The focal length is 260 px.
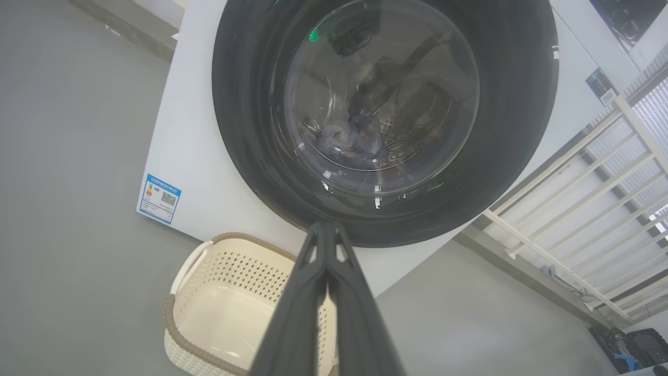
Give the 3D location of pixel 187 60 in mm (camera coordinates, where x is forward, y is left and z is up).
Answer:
(358, 213, 177)

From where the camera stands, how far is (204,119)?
15.76 inches

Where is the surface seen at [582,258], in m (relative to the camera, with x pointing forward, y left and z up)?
(1.548, -1.583, -0.484)

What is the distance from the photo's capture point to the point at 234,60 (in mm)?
328

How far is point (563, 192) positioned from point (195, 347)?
5.812 ft

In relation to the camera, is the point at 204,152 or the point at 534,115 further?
the point at 204,152

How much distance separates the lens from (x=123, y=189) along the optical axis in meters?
0.545

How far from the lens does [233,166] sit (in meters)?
0.442

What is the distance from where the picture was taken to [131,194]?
549mm

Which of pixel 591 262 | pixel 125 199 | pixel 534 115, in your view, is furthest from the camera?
pixel 591 262

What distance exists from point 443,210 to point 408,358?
45.2cm

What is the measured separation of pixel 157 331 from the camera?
404mm

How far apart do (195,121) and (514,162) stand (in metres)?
0.492

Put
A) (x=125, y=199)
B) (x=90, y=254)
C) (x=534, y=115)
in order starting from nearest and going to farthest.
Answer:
(x=534, y=115)
(x=90, y=254)
(x=125, y=199)

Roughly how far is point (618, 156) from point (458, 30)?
1559mm

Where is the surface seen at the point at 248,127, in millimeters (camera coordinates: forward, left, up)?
(377, 129, 83)

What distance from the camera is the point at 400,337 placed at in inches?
26.33

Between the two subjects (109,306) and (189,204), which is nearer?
(109,306)

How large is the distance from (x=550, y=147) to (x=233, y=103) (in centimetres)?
49.9

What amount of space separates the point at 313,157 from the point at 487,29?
0.306 m

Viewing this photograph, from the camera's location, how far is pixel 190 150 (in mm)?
431

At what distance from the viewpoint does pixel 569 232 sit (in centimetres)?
147.1

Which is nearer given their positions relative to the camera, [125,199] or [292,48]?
[292,48]
